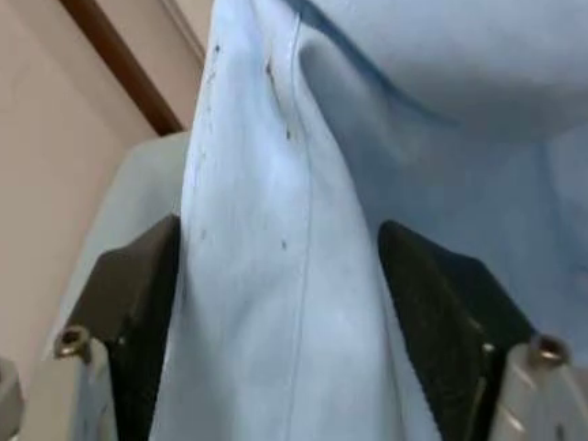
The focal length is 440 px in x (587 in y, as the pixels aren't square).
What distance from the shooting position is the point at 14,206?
61.4 centimetres

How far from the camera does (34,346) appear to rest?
1.958ft

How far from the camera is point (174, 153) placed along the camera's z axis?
0.760 metres

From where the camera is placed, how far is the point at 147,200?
0.701m

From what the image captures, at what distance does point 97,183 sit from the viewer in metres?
0.765

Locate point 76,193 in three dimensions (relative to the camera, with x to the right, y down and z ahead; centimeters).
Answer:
(-37.2, -3.5, 72.1)

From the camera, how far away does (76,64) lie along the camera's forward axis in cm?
80.2

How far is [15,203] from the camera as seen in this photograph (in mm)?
618

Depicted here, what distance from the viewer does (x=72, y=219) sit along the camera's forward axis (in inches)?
27.62

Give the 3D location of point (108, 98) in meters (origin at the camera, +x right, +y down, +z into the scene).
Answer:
(-0.365, -0.179, 0.841)

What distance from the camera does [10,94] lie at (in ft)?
2.146
